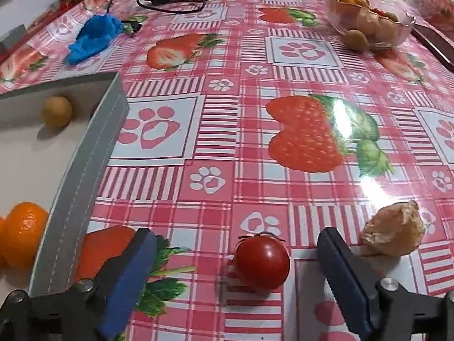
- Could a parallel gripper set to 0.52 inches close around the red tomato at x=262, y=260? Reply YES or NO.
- NO
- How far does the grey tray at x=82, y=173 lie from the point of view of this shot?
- About 4.8 inches
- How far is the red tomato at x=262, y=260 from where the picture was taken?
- About 3.8 inches
